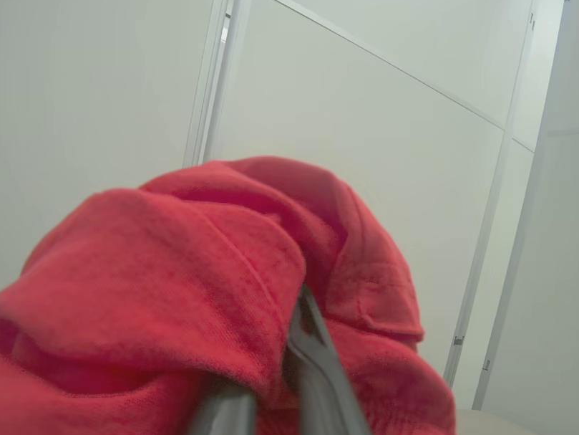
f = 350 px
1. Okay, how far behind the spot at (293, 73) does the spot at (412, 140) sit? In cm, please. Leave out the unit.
23.1
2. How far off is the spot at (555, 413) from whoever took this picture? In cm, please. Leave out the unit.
77.8
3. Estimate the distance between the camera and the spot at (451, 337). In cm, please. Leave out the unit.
121.5
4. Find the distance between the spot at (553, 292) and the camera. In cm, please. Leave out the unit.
81.9
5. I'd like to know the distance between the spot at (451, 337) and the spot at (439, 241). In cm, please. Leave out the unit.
33.5
